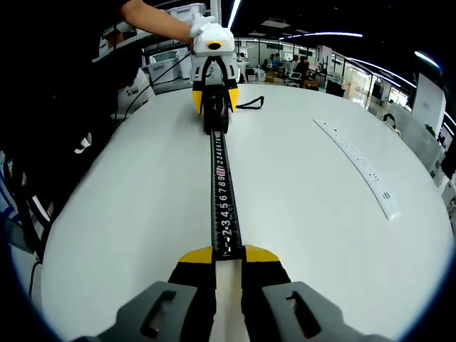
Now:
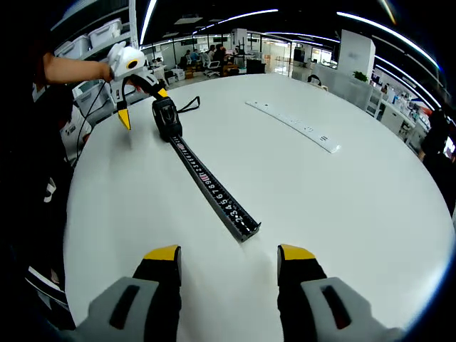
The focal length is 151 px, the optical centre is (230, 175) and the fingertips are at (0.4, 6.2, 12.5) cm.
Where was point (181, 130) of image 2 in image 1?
[226, 126]
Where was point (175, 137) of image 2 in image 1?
[218, 131]
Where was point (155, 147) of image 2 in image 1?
[194, 135]
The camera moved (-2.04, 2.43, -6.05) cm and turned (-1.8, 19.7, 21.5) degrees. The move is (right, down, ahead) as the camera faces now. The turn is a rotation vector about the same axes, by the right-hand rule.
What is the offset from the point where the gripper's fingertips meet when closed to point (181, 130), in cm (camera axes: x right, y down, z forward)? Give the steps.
Same point in image 1: (226, 126)
Lens distortion: too large to triangulate
Depth ≈ 29.2 cm
Right of the camera ≈ -10.2 cm
Down from the camera ≈ -9.4 cm
From the fingertips = (right, down, depth) - fingertips = (-10.2, -9.4, 29.2) - (0.4, 6.2, 12.5) = (-10.6, -15.6, 16.7) cm
Between the fingers? no
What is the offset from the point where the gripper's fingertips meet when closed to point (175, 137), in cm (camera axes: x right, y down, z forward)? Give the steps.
Same point in image 1: (218, 131)
Lens distortion: too large to triangulate
Depth ≈ 29.0 cm
Right of the camera ≈ -11.4 cm
Down from the camera ≈ -8.0 cm
From the fingertips = (right, down, depth) - fingertips = (-11.4, -8.0, 29.0) - (0.4, 6.2, 12.5) = (-11.8, -14.2, 16.5) cm
Between the fingers? no
